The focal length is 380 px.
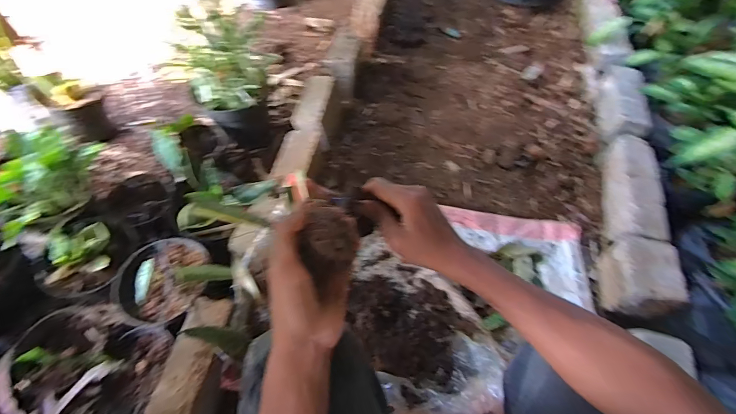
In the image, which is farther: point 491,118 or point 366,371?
point 491,118

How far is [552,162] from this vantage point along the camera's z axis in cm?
112.0

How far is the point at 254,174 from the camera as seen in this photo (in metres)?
1.068

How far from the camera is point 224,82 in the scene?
1012mm

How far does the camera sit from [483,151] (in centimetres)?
116.9

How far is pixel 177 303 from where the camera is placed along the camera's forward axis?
30.03 inches

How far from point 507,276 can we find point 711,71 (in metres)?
0.739

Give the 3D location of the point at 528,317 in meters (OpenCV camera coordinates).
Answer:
(0.156, 0.107, 0.367)

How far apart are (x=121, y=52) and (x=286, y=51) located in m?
0.690

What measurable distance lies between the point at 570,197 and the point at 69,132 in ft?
4.620

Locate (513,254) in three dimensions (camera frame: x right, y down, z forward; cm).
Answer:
(37.2, 12.1, 97.1)

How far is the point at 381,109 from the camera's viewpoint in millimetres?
1249

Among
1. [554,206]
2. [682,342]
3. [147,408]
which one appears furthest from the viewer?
[554,206]

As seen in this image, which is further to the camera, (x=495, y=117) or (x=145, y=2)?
(x=145, y=2)

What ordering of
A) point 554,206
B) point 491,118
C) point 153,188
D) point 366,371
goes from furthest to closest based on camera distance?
point 491,118 > point 554,206 > point 153,188 > point 366,371

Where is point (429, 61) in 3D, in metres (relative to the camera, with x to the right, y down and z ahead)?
(0.229, -0.540, 1.409)

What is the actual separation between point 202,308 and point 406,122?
81.3 centimetres

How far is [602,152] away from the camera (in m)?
1.068

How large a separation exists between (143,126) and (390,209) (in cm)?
109.7

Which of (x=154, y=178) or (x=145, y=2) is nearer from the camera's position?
(x=154, y=178)

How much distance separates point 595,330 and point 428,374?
0.475 m

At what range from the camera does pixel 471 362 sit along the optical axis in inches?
29.79

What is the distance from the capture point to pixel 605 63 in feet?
3.980
